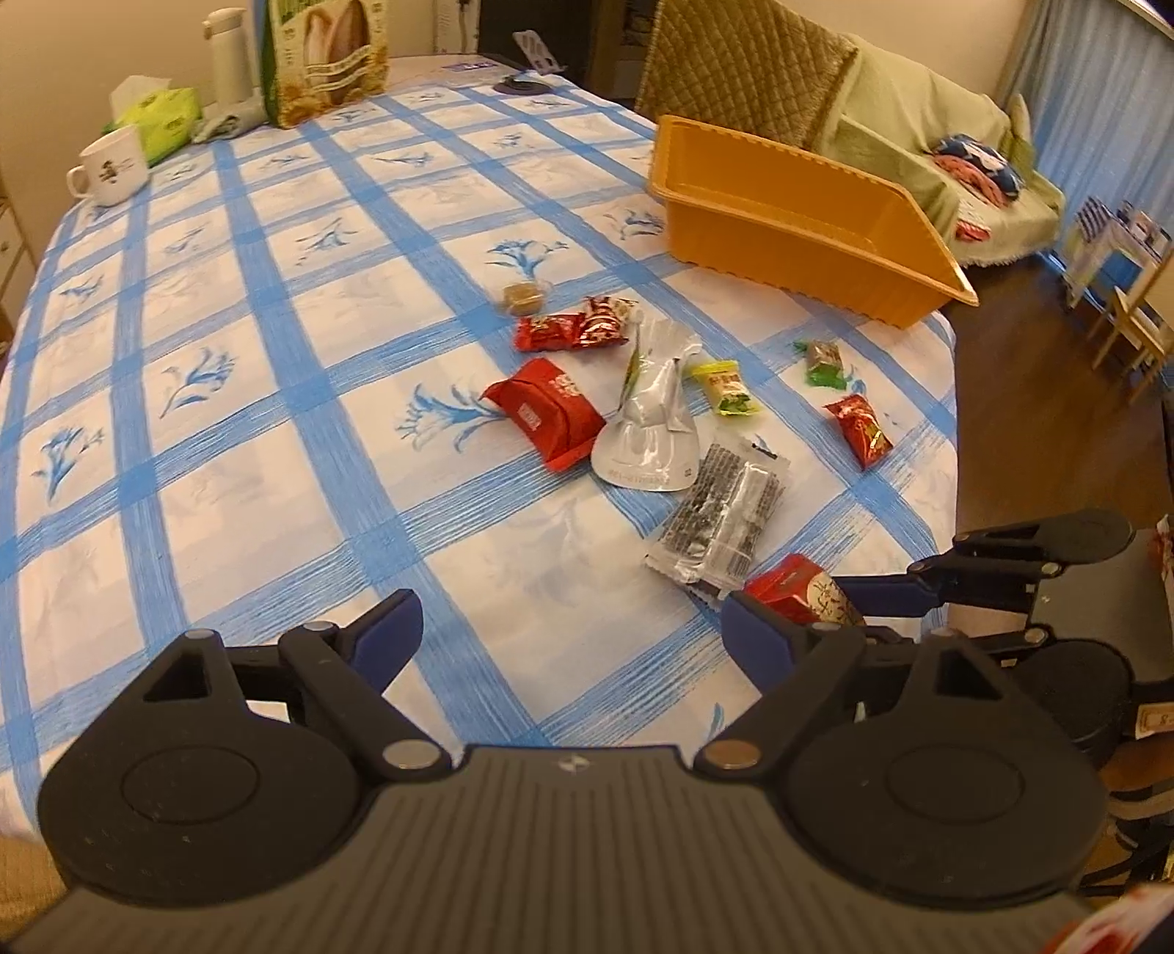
1. Suppose a fan blew on the orange plastic tray at pixel (x=821, y=240) from the side that faces the centre of the picture. Which way would it get pushed, right or left?
right
2. Packing a shelf left to right in the order shown in the photo, does the red candy at pixel (x=853, y=412) go in before or after the red packet at pixel (x=540, y=398)?
after
3. To fix the centring error on the orange plastic tray at pixel (x=821, y=240), should the camera be rotated left or right?
right
4. If you rotated the image a full 360 degrees, which side of the red packet at pixel (x=540, y=398) would the red candy at pixel (x=853, y=412) be on, right or left?
right
